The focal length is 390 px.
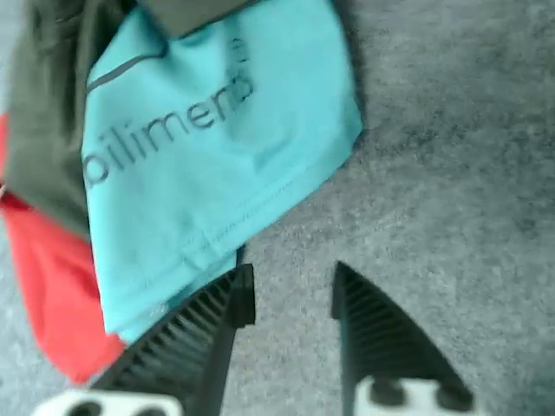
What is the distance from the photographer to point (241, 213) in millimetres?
190

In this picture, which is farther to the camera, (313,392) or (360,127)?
(313,392)

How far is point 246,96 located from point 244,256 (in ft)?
0.32

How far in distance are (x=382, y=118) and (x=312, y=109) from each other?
0.04m

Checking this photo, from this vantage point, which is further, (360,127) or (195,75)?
(360,127)

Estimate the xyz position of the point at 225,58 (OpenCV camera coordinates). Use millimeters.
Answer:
(-23, -69, 180)

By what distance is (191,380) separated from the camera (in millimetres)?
82

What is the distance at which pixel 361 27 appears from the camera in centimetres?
20.9

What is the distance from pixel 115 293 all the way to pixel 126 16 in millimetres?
127

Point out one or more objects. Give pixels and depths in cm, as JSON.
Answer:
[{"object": "teal shirt", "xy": [218, 147], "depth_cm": 18.2}, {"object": "olive shirt", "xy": [52, 130], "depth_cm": 18.6}, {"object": "red shirt", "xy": [48, 295], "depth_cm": 22.3}]

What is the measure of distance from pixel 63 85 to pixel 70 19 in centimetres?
3.0

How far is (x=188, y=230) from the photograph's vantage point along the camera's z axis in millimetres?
182

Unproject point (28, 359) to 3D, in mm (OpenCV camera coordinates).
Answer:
(-187, 114, 296)

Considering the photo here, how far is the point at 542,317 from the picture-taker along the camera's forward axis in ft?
0.62

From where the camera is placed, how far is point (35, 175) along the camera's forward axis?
192 mm

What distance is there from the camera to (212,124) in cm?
17.6

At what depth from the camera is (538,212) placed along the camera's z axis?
188mm

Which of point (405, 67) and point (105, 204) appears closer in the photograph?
point (105, 204)
